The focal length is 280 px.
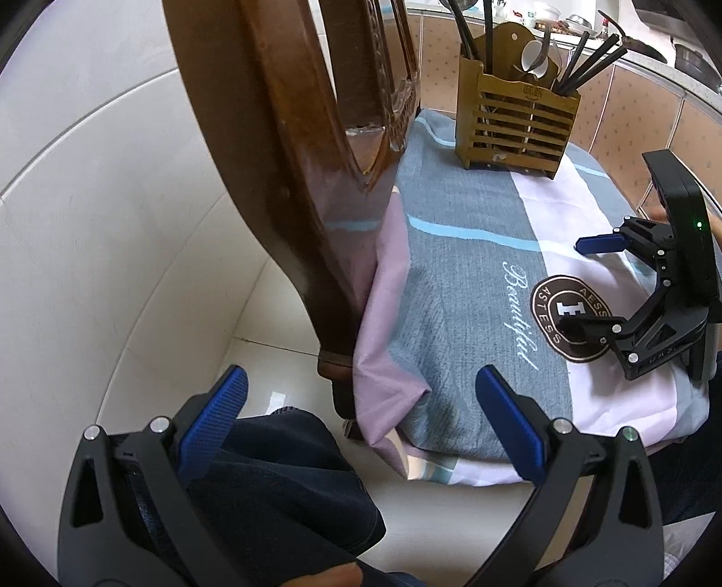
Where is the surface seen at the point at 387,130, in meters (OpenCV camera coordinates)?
(0.017, -0.104, 0.158)

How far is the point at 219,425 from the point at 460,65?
398mm

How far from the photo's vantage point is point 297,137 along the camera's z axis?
6.9 centimetres

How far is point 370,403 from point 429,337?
0.062 m

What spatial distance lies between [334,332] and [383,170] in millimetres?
95

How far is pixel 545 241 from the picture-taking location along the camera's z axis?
0.755 feet

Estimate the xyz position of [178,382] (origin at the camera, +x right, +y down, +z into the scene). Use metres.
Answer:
(-0.377, 0.187, 0.469)

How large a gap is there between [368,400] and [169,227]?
0.451 m

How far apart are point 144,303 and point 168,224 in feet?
0.455

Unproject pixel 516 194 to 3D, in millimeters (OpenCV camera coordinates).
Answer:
(184, -116, 280)

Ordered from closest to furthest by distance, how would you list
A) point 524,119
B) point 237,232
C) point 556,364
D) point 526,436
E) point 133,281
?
point 526,436 < point 556,364 < point 524,119 < point 133,281 < point 237,232

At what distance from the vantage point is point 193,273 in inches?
18.72

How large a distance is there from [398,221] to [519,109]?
8.57 inches

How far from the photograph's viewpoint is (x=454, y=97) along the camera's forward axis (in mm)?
1382

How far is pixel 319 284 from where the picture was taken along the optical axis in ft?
0.385

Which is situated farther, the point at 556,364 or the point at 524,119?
the point at 524,119

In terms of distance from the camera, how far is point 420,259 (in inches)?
8.63

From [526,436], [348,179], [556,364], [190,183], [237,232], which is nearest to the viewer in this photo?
[526,436]

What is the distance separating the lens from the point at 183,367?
48.2cm

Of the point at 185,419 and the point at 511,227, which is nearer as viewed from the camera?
the point at 185,419

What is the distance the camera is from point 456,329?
7.10 inches

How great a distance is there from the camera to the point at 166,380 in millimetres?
432

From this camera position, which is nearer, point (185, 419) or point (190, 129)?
point (185, 419)
